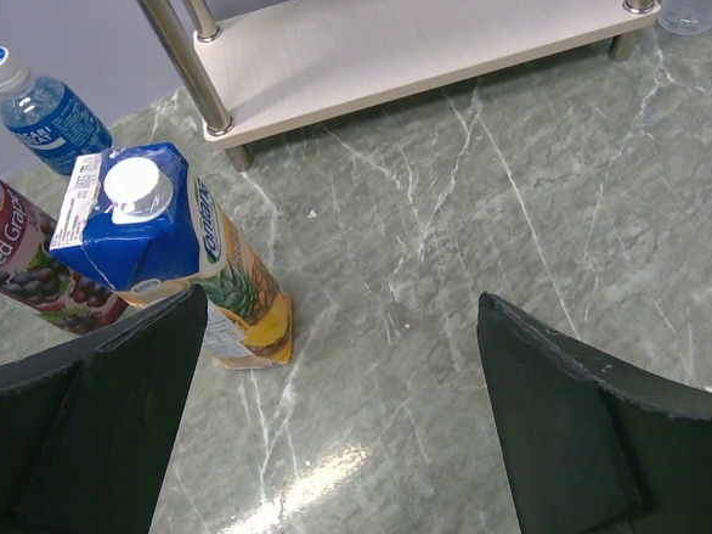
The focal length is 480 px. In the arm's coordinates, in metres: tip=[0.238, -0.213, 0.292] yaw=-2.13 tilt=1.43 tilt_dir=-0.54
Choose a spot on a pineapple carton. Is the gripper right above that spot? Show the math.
Pineapple carton: pixel (179, 256)
Spot straight below the gripper: (392, 444)
Offset right in the picture ~ -0.105 m
Offset up in the picture ~ 0.068 m
Picture right, in the arm's axes = (cos(yaw), sin(yaw)) = (cos(-2.13), sin(-2.13)) = (-0.531, -0.848)
Picture up, in the arm's axes = (-sin(yaw), cos(yaw)) = (0.848, -0.531)
Move = offset right * picture right + offset up * picture up = -0.105 * (-0.531, -0.848) + 0.068 * (0.848, -0.531) = (0.113, 0.053) m
Target = tip + move = (0.238, -0.213) + (0.113, 0.053) = (0.351, -0.160) m
Length of the move = sqrt(0.113**2 + 0.053**2) = 0.125 m
Lined up (within 0.02 m)? 0.125 >= 0.02, so no
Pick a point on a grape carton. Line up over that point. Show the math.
Grape carton: pixel (22, 273)
Spot straight below the gripper: (392, 444)
Offset right in the picture ~ -0.277 m
Offset up in the picture ~ 0.106 m
Picture right, in the arm's axes = (cos(yaw), sin(yaw)) = (cos(-2.13), sin(-2.13)) = (-0.531, -0.848)
Picture up, in the arm's axes = (-sin(yaw), cos(yaw)) = (0.848, -0.531)
Move = offset right * picture right + offset up * picture up = -0.277 * (-0.531, -0.848) + 0.106 * (0.848, -0.531) = (0.237, 0.179) m
Target = tip + move = (0.238, -0.213) + (0.237, 0.179) = (0.475, -0.034) m
Length of the move = sqrt(0.237**2 + 0.179**2) = 0.297 m
Lined up to begin with (within 0.02 m)? 0.297 >= 0.02, so no
